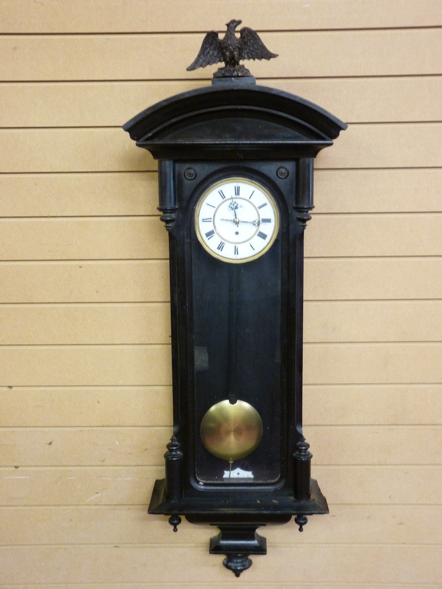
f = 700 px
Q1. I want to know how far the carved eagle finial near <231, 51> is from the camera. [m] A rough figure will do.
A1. 1.3 meters.

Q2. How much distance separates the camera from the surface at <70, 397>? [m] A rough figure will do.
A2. 1.5 meters.

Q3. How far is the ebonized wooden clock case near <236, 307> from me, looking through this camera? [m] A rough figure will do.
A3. 1.3 meters.

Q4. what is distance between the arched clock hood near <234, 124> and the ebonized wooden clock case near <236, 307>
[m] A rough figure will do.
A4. 0.3 meters.

